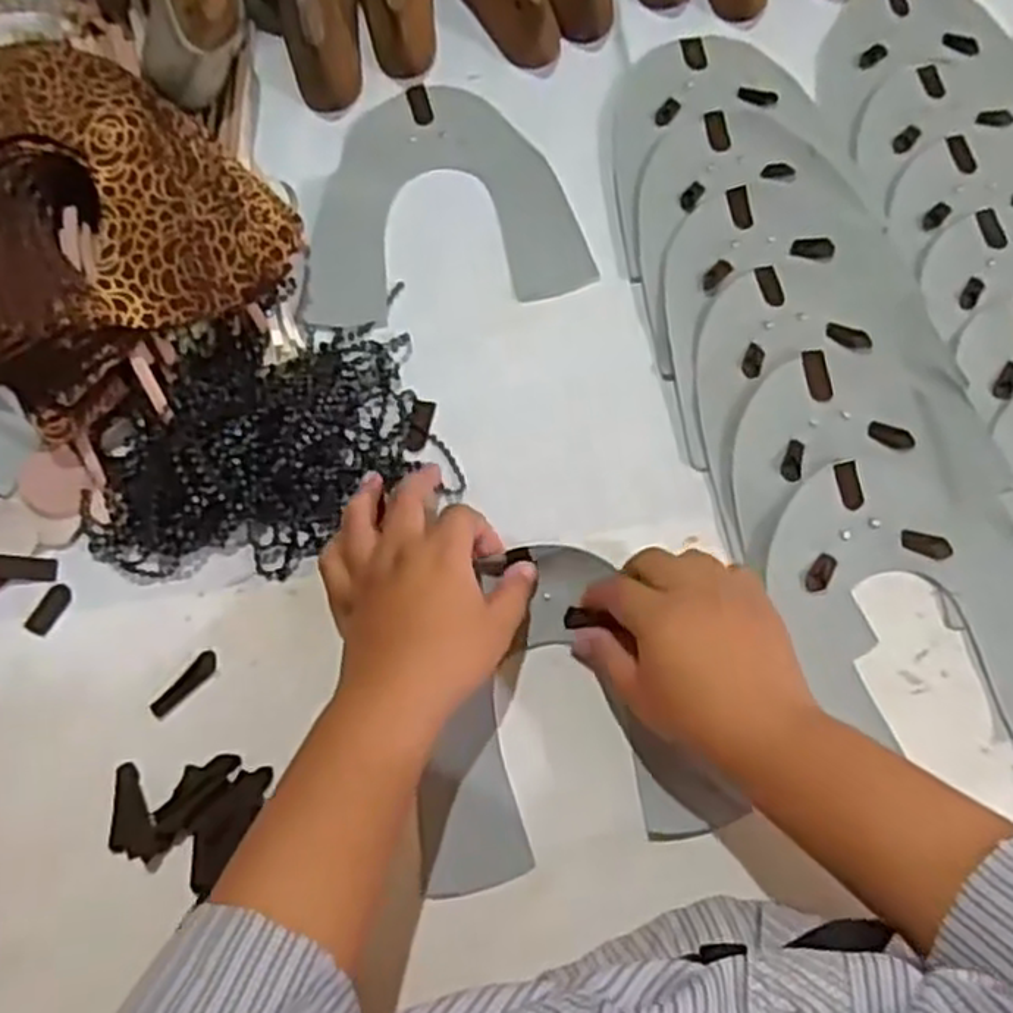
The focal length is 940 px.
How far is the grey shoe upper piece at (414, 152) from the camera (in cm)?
56.7
